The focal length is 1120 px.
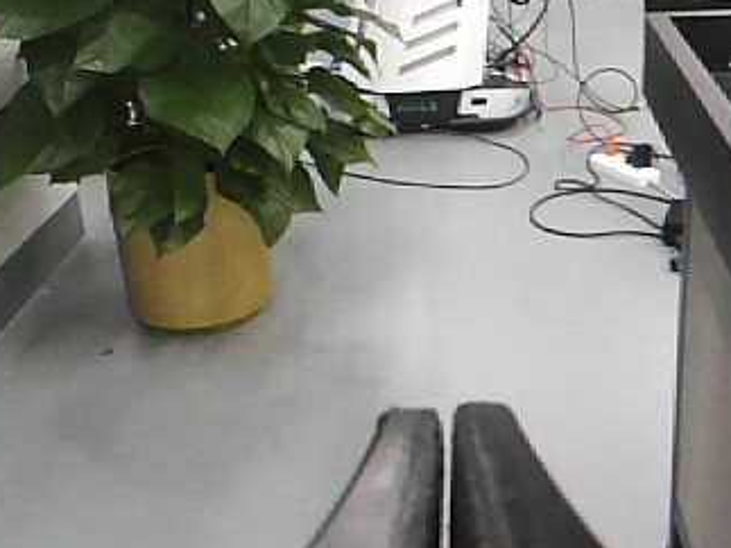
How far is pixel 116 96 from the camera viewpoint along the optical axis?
78.89 inches

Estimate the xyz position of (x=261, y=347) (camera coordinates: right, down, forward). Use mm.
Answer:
(-199, 142, 2209)

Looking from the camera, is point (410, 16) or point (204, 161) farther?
point (410, 16)

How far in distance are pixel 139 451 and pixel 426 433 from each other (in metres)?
1.850

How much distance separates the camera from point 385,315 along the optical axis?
2301 mm

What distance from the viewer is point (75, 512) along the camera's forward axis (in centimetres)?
175.4

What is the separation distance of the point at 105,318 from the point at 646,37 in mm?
1454

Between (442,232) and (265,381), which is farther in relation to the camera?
(442,232)

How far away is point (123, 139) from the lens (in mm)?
2057

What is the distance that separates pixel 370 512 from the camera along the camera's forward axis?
94 millimetres

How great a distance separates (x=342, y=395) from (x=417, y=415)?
1.930 meters

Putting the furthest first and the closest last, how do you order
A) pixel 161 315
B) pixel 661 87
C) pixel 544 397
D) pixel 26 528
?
pixel 161 315 → pixel 544 397 → pixel 26 528 → pixel 661 87

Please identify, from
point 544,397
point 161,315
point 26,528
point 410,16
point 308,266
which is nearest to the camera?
point 26,528

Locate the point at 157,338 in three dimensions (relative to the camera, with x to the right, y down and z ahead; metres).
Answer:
(-0.409, 0.127, 2.275)

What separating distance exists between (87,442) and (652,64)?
118.2cm

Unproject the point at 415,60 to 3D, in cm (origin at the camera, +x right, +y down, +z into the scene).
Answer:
(15.0, -63.8, 330.8)

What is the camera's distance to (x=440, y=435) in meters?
0.112

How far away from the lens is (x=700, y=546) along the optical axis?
131.0 cm

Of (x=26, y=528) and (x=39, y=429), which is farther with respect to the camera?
(x=39, y=429)

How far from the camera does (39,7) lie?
5.866 ft

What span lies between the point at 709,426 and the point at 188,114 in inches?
39.01

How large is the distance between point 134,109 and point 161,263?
12.34 inches

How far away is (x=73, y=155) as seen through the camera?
1992mm
